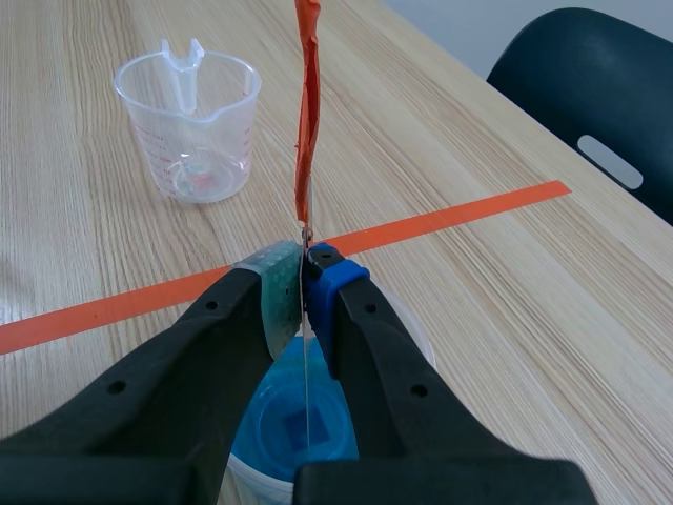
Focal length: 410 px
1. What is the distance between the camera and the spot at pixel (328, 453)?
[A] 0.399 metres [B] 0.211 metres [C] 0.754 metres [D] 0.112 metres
[B] 0.211 metres
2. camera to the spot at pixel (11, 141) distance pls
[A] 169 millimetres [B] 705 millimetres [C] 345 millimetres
[C] 345 millimetres
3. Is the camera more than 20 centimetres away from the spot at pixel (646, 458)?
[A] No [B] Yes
[B] Yes
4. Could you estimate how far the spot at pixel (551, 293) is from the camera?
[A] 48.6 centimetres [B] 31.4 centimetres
[B] 31.4 centimetres
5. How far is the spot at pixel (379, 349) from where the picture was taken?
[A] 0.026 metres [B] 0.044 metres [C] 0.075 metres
[C] 0.075 metres
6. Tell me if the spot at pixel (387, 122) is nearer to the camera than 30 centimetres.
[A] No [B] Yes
[A] No
